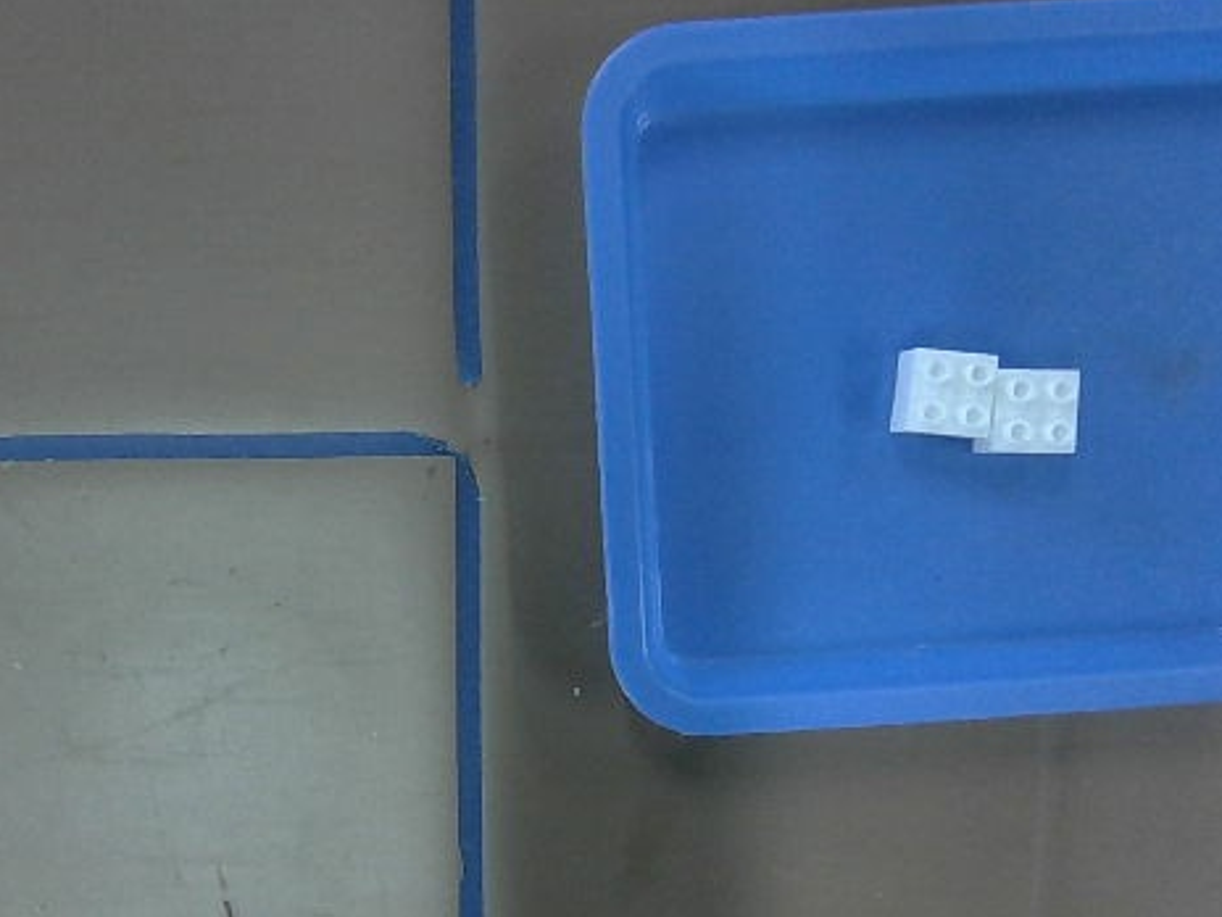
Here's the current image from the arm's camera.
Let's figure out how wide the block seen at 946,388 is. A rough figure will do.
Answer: 4 cm
